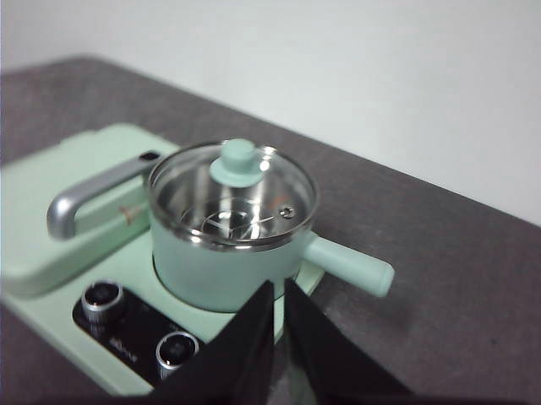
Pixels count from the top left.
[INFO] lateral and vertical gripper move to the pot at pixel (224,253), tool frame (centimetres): 4.3 left, then 7.8 down
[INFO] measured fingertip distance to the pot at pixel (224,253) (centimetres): 18.8
